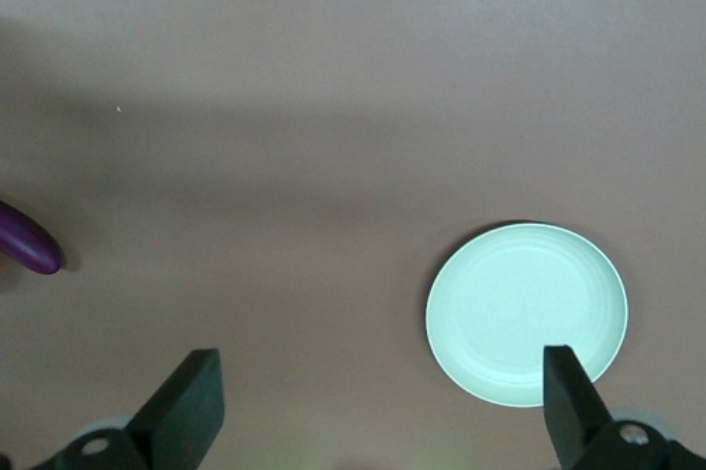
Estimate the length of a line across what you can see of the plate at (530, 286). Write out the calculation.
True size ≈ 22.6 cm
Edges: (434, 353), (617, 272)
Size in pixels = sqrt((617 - 434)^2 + (353 - 272)^2) = 200 px
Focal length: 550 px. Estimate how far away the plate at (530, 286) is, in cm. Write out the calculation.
Distance = focal length * true size / size in pixels = 550 * 22.6 / 200 = 62.1 cm
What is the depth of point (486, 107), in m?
0.585
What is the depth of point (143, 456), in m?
0.109
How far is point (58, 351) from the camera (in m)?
0.662
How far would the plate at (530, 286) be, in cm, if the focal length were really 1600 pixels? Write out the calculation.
Distance = focal length * true size / size in pixels = 1600 * 22.6 / 200 = 180.8 cm
